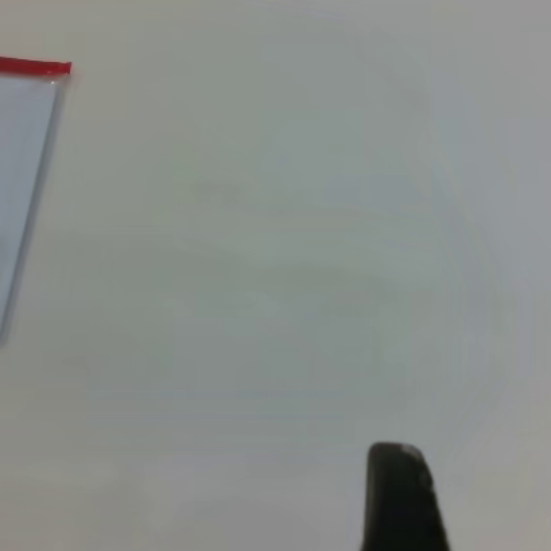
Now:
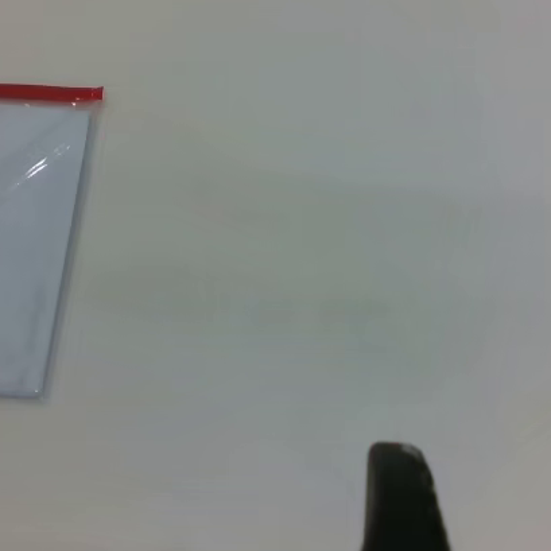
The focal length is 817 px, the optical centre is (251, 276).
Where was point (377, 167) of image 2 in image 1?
[332, 147]
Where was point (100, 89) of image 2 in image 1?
[68, 64]
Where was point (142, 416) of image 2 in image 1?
[97, 363]
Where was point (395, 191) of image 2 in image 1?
[348, 169]
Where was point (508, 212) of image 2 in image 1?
[453, 191]
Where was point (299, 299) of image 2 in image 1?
[254, 262]
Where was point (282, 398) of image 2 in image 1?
[235, 350]
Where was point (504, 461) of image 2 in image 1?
[445, 413]
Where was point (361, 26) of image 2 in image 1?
[320, 22]
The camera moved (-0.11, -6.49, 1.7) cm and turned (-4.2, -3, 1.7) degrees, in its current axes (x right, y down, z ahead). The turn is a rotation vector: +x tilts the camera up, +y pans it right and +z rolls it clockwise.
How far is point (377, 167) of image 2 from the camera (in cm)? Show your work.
In image 1: (332, 147)
Lens distortion: small
With the camera's turn undone = (332, 147) rotated by (4.2, 3, -1.7) degrees = (372, 81)
Shift in y = 81 - 167 = -86 px
Pixels from centre = 81 - 276 = -195 px
Depth = (focal length · move down - pixels from centre · move ahead) / shift = (817 · (-6.49) - (-195) · 1.7) / (-86) = (-5302.33 - (-331.5)) / (-86) = -4970.83 / (-86) = 57.8 cm
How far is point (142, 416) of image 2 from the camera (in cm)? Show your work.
In image 1: (97, 363)
Lens distortion: small
With the camera's turn undone = (97, 363) rotated by (4.2, 3, -1.7) degrees = (143, 306)
Shift in y = 306 - 416 = -110 px
Pixels from centre = 306 - 276 = 30 px
Depth = (focal length · move down - pixels from centre · move ahead) / shift = (817 · (-6.49) - 30 · 1.7) / (-110) = (-5302.33 - 51) / (-110) = -5353.33 / (-110) = 48.7 cm
